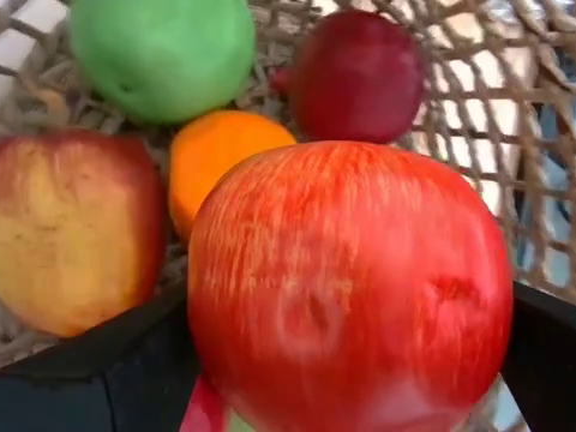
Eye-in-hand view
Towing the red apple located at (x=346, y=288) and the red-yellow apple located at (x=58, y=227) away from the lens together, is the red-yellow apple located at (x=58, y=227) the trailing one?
no
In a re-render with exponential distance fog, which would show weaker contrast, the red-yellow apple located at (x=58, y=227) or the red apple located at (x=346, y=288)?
the red-yellow apple
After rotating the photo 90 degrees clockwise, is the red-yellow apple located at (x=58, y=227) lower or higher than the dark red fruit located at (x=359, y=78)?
higher
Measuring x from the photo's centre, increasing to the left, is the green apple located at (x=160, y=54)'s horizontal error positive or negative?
positive
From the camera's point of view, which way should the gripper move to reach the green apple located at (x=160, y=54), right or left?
left
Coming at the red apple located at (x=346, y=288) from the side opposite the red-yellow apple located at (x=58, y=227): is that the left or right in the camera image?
right
